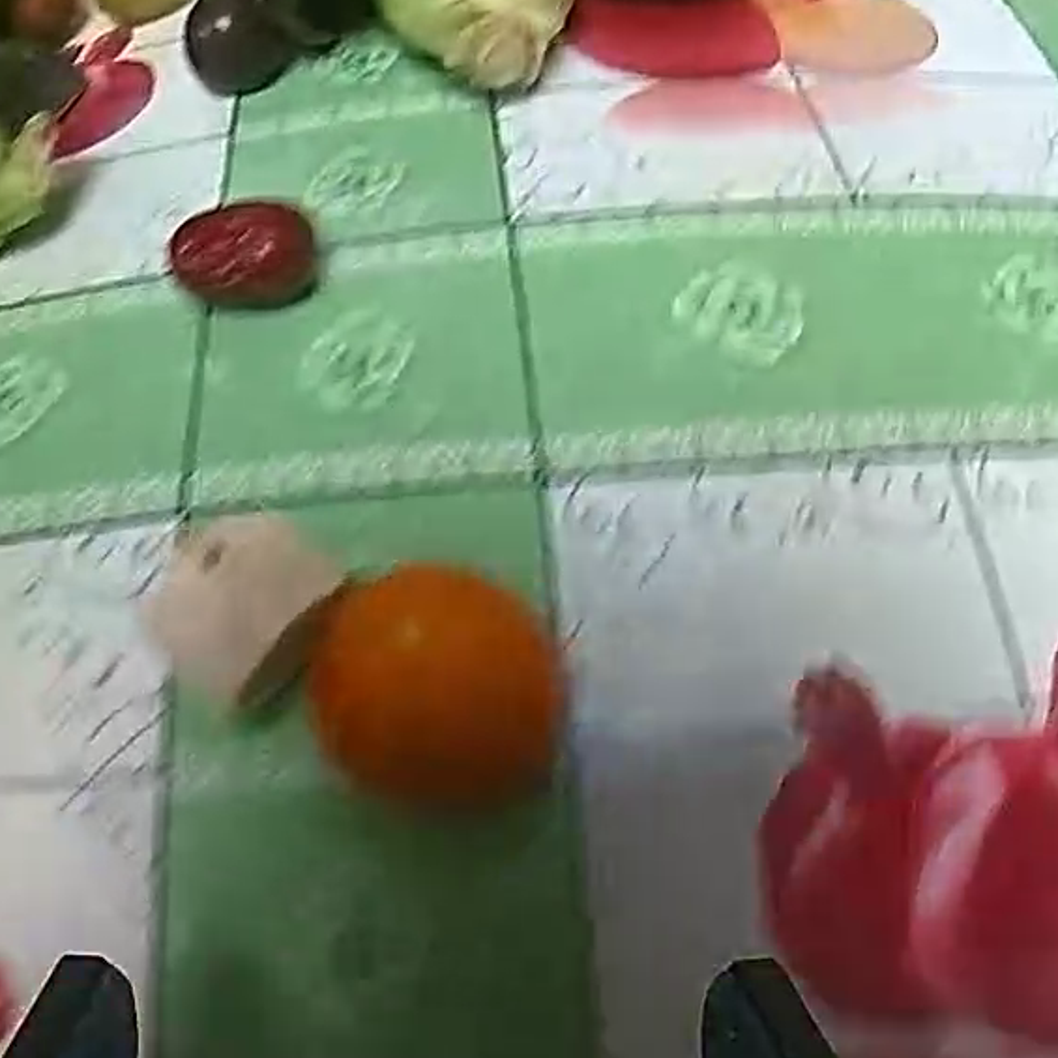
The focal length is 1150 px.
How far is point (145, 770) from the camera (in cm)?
16.7
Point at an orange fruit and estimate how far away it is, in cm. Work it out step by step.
Pixel: (431, 663)
Opposite edges: (308, 685), (560, 685)
Apparent size = 560 − 308 = 252 px
True size ≈ 3.2 cm
Depth = focal length × true size / apparent size = 1150 × 3.2 / 252 = 14.6 cm
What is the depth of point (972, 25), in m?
0.223
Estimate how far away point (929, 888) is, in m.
0.142
